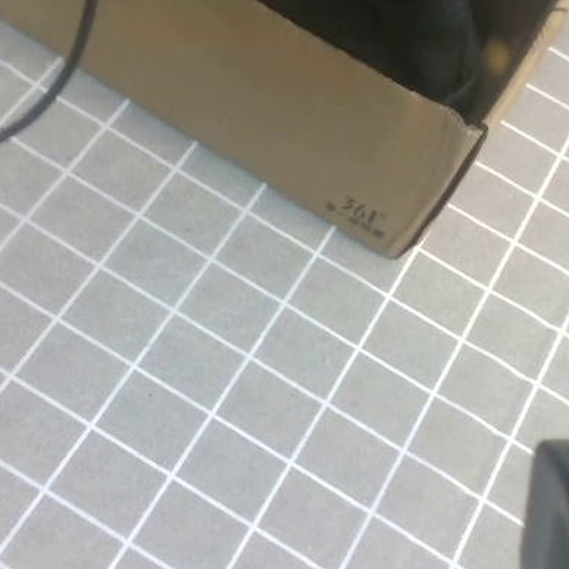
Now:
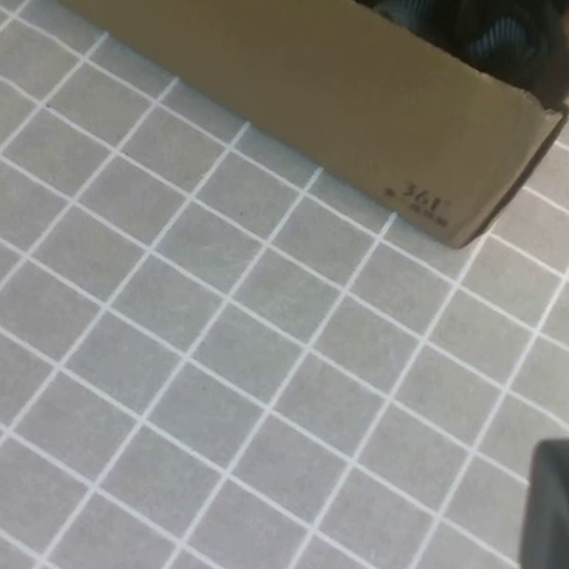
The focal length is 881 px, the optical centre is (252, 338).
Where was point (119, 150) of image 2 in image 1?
[70, 171]
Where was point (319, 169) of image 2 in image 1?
[262, 187]
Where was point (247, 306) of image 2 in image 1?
[192, 317]
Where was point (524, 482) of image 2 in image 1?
[449, 480]
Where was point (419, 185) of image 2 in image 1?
[357, 199]
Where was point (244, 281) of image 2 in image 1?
[189, 294]
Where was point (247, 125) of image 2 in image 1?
[195, 145]
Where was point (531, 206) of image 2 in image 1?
[457, 224]
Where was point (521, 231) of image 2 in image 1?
[447, 247]
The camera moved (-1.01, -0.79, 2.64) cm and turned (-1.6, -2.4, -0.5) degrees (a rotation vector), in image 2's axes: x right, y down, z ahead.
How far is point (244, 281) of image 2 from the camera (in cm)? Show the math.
Match in image 1: (189, 294)
Lens distortion: small
Corrected for the turn = (189, 294) rotated by (1.6, 2.4, 0.5) degrees = (226, 269)
Shift in x = 226 - 244 = -18 px
Pixels from centre = 226 - 252 = -26 px
Depth = (focal length × move right - pixels from centre × move ahead) / shift = (881 × (-1.01) - (-26) × 2.64) / (-18) = (-889.81 - (-68.64)) / (-18) = -821.17 / (-18) = 45.6 cm
